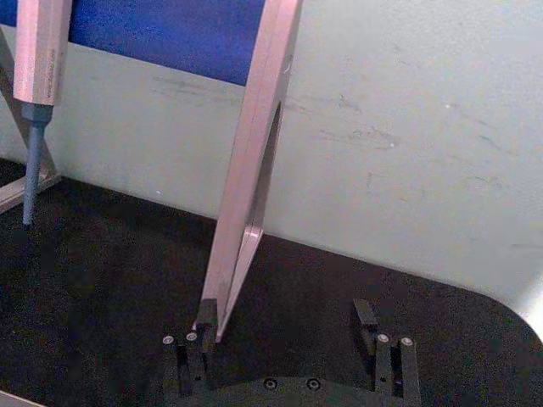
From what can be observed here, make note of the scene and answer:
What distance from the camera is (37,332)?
268 millimetres

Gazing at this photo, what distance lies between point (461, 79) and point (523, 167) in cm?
12.1

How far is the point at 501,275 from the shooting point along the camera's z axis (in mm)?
420

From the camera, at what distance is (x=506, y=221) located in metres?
0.39

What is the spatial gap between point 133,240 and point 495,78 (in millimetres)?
408

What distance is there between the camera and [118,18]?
23.2 cm

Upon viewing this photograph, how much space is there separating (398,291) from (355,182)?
140mm

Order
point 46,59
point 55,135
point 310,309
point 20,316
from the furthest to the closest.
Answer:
point 55,135, point 310,309, point 20,316, point 46,59

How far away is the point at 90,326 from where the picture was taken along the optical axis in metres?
0.28

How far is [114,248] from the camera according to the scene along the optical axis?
1.184ft

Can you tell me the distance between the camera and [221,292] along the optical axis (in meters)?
0.27

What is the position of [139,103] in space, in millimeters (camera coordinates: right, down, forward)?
(-152, -118, 389)

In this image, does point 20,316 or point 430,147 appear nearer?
point 20,316

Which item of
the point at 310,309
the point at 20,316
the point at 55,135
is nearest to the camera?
the point at 20,316

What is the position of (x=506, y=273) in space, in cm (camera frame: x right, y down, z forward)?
(29.9, 8.8, 41.7)

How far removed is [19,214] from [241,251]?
10.08 inches

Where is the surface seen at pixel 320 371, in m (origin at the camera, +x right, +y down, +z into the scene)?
(0.045, 0.148, 0.292)

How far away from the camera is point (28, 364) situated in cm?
24.7

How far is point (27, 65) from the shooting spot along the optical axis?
220 mm

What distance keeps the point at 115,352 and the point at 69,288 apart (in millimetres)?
85

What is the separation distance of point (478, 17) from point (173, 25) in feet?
0.87

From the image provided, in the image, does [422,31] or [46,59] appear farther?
[422,31]

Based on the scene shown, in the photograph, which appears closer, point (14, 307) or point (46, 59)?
point (46, 59)
